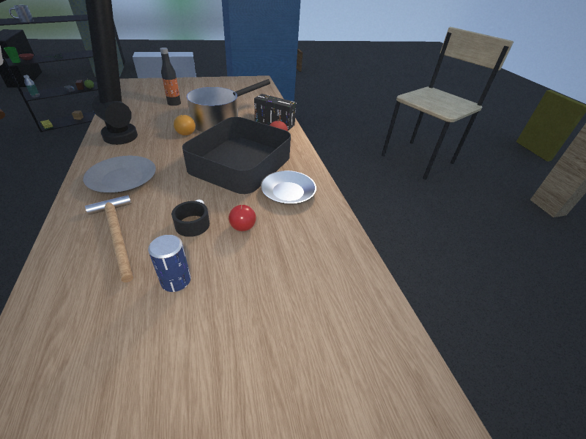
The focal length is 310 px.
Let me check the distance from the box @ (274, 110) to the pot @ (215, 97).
278 millimeters
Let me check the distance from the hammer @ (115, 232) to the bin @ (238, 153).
521 millimeters
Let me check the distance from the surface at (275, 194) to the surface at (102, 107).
679 millimeters
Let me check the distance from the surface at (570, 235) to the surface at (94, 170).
2481 millimeters
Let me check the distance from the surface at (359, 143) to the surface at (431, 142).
647 millimeters
